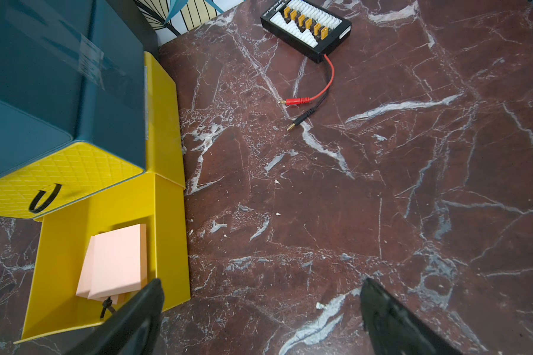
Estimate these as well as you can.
What is the fingertip distance to the bottom yellow drawer located at (145, 200)? I need it in cm. Digits only.
Answer: 28.0
For the black charging board located at (339, 33), what's the left/right correction for the gripper? I need it in cm. Digits only. Count right as positive.
Answer: +11.3
From what the wrist cam shows, up or down to be dead-on the black charging board located at (339, 33)?
Answer: up
I need the approach-axis distance from the fingertips to the black charging board located at (339, 33). I need it in cm. Digits only.
Answer: 28.6
